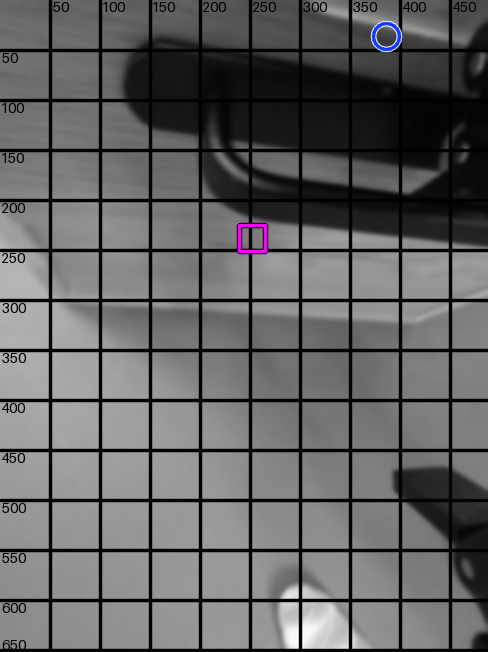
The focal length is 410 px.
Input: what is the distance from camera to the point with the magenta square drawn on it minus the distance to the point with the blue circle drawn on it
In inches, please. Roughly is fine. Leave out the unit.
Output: 5
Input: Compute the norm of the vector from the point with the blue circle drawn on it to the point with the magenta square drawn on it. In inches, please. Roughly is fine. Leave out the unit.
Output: 5
